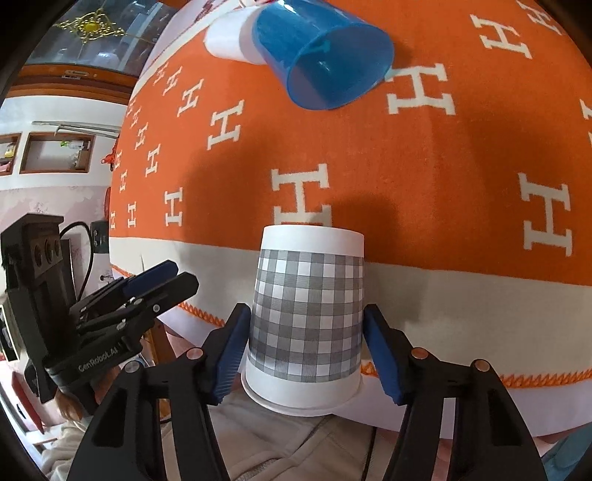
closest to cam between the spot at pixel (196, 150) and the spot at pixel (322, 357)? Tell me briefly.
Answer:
Should be the spot at pixel (322, 357).
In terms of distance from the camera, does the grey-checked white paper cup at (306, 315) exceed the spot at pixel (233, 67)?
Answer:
No.
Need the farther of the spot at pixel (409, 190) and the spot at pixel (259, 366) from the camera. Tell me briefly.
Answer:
The spot at pixel (409, 190) sits farther back.
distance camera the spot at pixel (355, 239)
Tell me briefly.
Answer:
Roughly 9.8 centimeters.
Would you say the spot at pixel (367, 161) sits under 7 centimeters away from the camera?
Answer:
No.
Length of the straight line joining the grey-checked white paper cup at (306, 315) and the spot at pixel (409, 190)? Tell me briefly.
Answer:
Roughly 9.0 centimeters.
